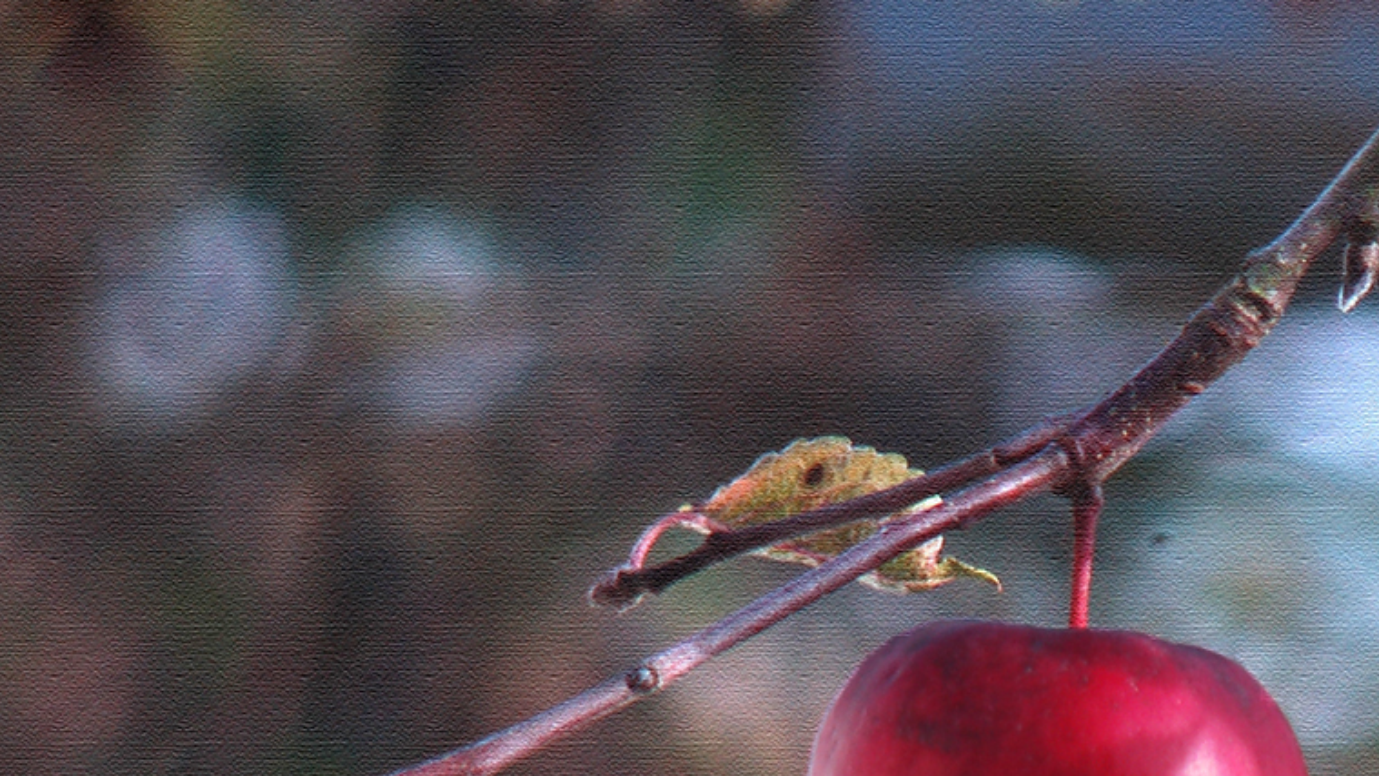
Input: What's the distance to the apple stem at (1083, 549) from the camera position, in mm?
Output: 293
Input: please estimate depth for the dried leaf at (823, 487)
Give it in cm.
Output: 30.3
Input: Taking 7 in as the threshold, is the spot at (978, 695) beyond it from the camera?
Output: yes
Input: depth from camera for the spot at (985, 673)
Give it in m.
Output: 0.292
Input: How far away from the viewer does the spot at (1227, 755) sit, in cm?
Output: 29.4
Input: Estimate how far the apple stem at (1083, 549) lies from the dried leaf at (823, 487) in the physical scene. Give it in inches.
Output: 1.4
